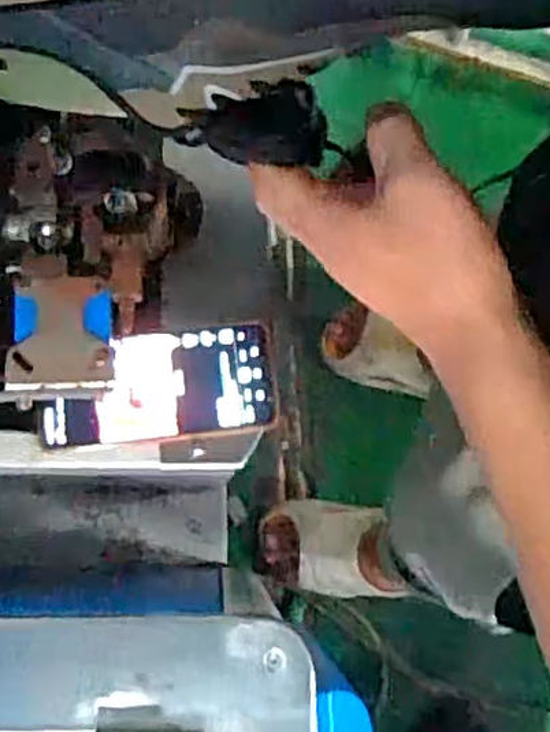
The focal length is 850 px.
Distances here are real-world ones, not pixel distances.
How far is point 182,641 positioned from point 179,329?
0.229m

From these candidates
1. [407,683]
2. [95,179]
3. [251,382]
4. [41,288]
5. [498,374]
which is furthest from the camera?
[407,683]

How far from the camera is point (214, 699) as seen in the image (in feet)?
2.060

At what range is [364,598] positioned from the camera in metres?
1.303

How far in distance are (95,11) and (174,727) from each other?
48.7cm

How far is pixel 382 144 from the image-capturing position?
0.375 metres

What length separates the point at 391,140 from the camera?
1.235 feet

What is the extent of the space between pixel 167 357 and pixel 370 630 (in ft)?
2.643

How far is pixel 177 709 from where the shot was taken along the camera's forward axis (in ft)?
2.044

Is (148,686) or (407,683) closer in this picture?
(148,686)

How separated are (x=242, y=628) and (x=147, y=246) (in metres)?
0.289

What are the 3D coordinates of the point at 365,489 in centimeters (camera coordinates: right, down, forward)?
(14.3, 19.5, 138.5)

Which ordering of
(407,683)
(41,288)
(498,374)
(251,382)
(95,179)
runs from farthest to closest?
(407,683) > (251,382) > (95,179) > (41,288) > (498,374)

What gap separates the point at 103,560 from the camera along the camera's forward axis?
1.182 metres

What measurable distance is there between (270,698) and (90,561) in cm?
59.3

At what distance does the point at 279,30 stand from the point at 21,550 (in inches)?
37.11

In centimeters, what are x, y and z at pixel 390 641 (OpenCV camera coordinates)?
(16.5, 39.8, 127.1)

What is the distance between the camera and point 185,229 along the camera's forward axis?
58.1 centimetres

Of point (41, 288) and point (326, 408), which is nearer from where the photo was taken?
point (41, 288)

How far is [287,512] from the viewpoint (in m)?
1.358

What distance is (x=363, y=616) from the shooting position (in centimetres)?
128.8

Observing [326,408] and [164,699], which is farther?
[326,408]

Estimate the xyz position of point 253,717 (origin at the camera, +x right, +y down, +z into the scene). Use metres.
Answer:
(-0.017, 0.256, 0.634)
